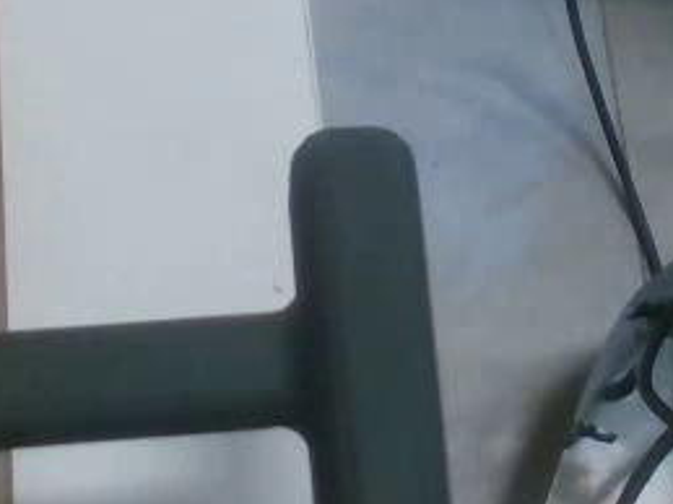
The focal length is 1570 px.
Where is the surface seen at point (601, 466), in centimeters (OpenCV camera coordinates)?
(11.3, 9.2, 66.4)

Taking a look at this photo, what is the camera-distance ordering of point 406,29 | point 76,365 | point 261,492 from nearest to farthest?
point 76,365 < point 261,492 < point 406,29

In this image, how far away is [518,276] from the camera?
0.832 metres

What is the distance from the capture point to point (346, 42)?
872 millimetres

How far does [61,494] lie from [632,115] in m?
0.666

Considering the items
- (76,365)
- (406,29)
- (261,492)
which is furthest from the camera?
(406,29)

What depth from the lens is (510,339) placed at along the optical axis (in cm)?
82.1

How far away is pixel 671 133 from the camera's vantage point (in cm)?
86.2

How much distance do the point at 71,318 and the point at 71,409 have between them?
0.082 metres

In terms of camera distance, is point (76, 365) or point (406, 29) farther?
point (406, 29)

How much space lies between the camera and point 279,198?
0.258m

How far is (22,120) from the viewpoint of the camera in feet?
0.855

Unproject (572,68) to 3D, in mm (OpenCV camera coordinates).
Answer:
(131, -101, 872)

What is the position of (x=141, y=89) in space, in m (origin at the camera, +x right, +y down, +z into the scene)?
(-0.032, -0.027, 0.264)

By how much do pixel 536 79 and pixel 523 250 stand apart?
0.329 feet

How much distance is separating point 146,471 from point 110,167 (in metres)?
0.051

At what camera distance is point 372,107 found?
2.832ft

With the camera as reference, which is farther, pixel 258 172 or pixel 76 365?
pixel 258 172

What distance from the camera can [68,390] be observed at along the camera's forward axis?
17.1cm

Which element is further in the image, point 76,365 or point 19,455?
point 19,455

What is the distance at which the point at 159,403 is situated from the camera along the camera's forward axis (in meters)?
0.170

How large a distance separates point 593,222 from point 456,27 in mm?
134

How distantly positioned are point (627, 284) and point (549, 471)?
112mm
